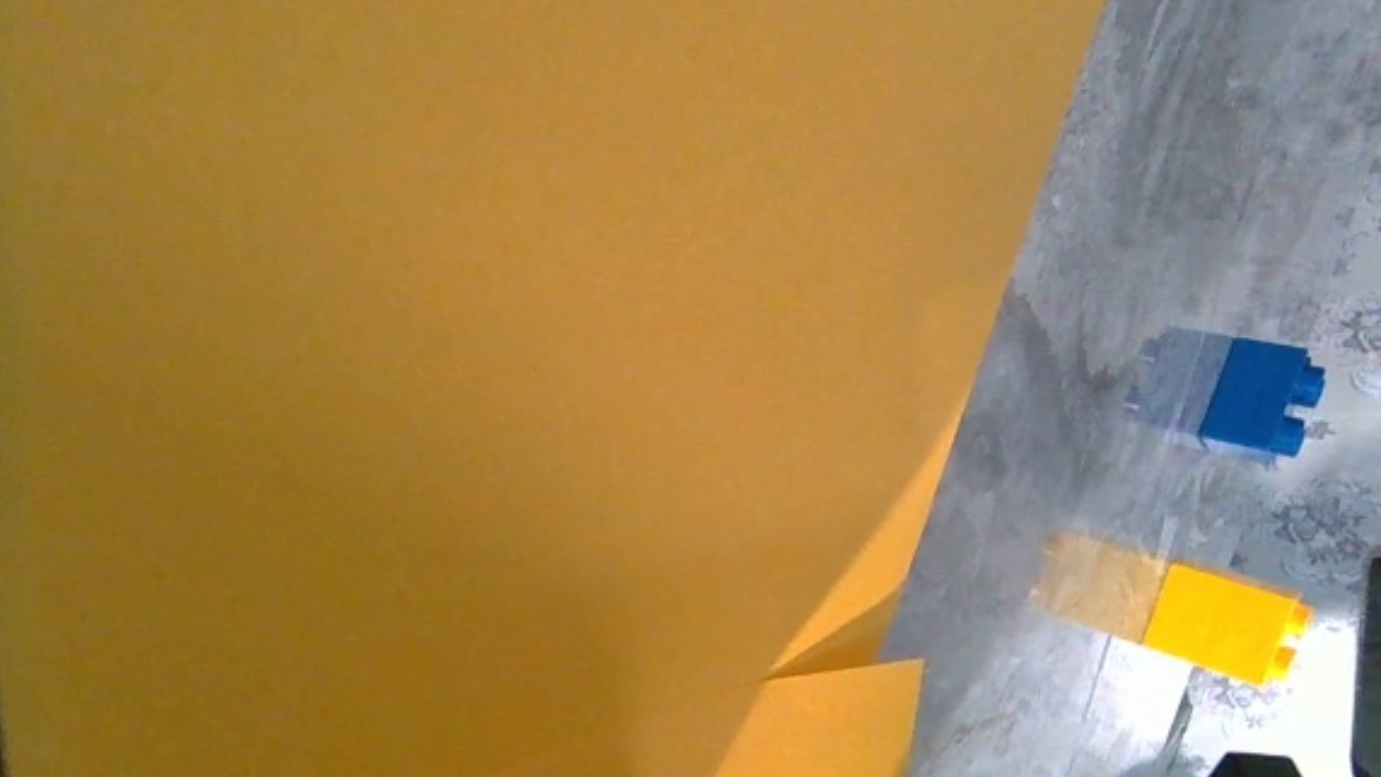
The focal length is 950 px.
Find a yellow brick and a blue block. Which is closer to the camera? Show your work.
Yellow brick: pixel (1227, 626), depth ≈ 31.9 cm
Blue block: pixel (1266, 380), depth ≈ 28.1 cm
Comparison: 28.1 < 31.9
Answer: blue block
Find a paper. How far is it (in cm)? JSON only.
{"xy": [476, 331], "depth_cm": 6.0}
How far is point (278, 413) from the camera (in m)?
0.052
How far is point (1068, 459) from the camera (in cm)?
18.1
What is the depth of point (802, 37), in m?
0.076
